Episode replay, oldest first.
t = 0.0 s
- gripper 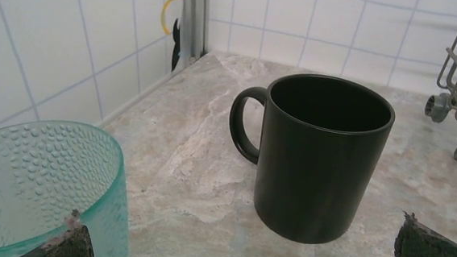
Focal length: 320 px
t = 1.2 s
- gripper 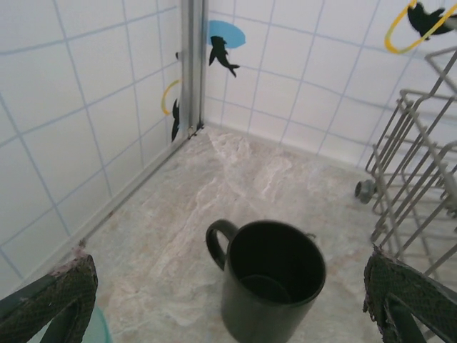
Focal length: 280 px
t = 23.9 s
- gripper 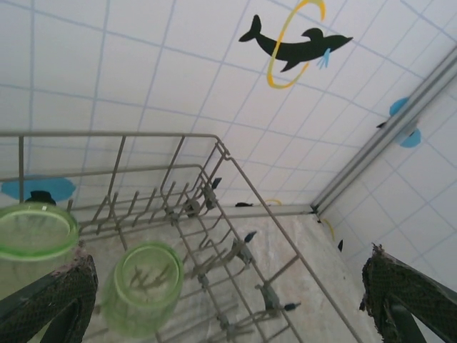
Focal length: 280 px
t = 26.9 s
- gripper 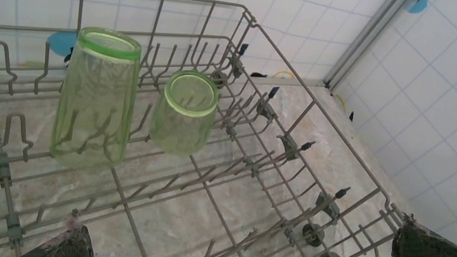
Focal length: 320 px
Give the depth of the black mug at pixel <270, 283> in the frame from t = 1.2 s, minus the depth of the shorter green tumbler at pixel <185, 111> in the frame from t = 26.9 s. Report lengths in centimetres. -5.1
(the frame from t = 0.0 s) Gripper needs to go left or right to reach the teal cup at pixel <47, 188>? left
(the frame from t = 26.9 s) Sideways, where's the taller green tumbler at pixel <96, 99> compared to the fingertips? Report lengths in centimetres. left: 14.5
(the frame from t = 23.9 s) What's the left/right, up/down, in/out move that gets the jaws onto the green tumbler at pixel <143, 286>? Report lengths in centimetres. left: 7.9, down: 13.8, forward: 10.9
